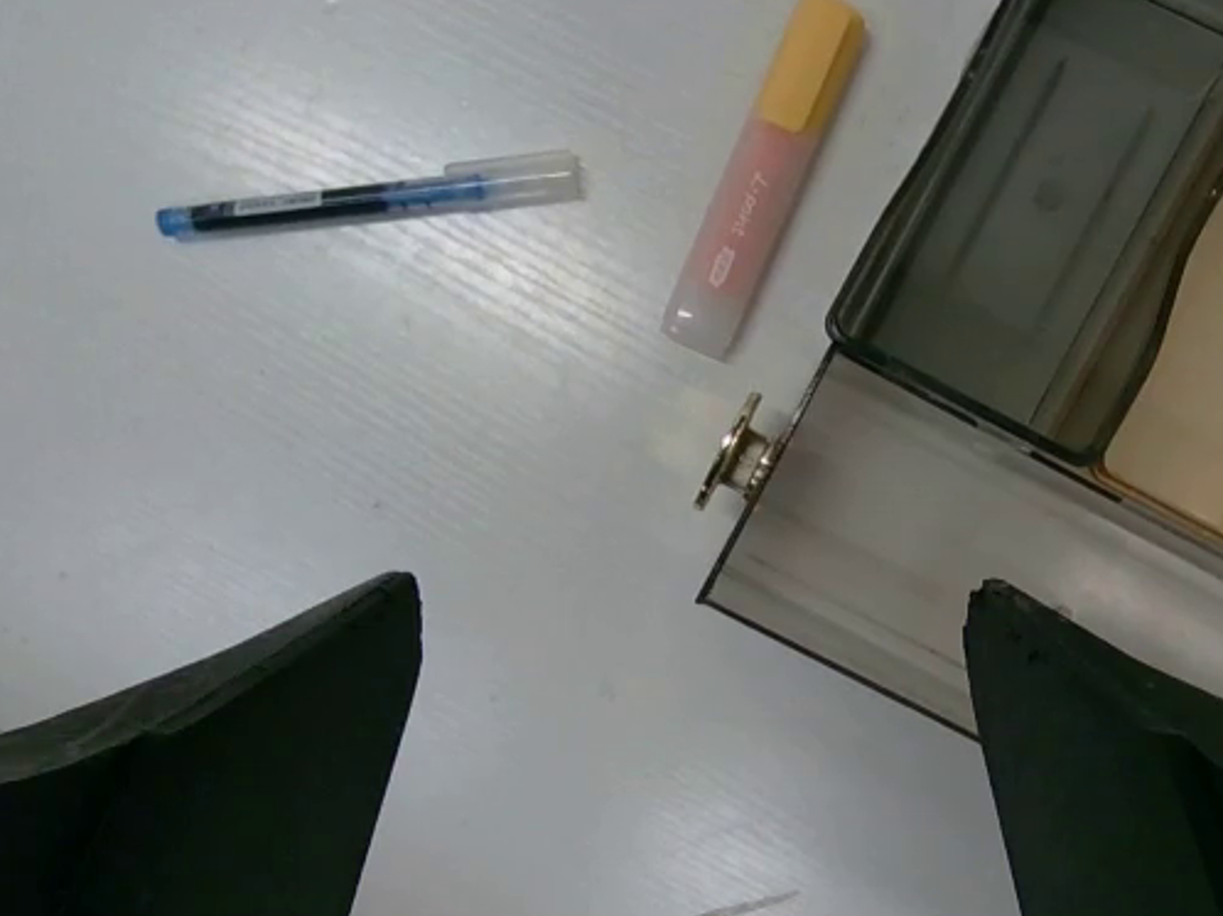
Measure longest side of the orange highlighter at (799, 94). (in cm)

Approximately 11.7 centimeters

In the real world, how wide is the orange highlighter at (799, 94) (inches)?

Approximately 1.0 inches

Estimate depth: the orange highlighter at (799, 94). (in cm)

Approximately 29.9 centimeters

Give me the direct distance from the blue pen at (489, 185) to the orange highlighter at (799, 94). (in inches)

Approximately 4.2 inches

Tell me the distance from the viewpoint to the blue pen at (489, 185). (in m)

Approximately 0.319 meters

